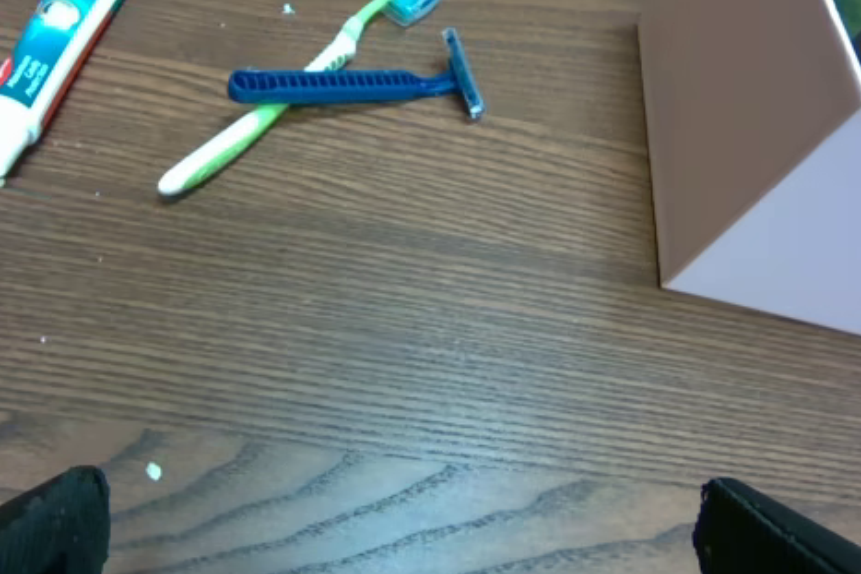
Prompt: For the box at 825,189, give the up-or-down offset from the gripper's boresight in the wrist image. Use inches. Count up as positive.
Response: +0.7

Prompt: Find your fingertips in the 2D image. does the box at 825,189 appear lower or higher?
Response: higher

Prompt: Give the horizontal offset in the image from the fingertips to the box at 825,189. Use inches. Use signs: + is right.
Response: +5.2

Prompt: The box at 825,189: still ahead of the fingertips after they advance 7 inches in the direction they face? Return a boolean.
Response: false

